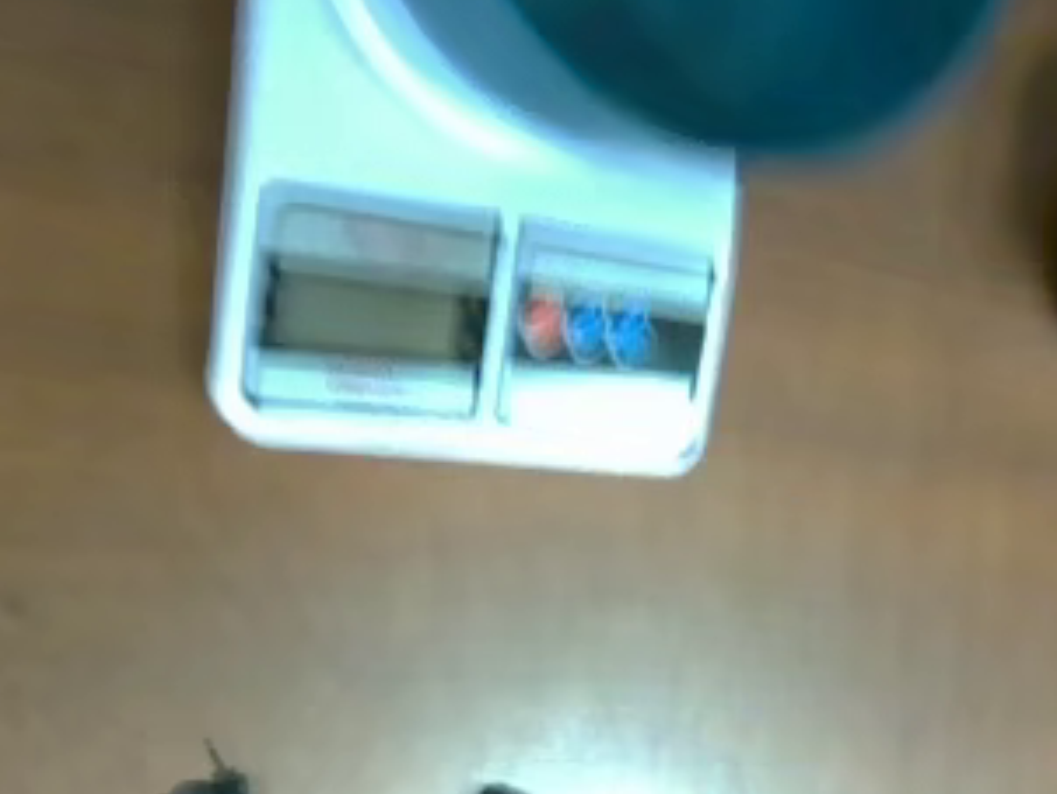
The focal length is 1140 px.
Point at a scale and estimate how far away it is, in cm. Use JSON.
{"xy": [477, 267], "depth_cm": 30.6}
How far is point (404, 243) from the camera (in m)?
0.297
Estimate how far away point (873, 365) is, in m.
0.395
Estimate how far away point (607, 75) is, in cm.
29.4
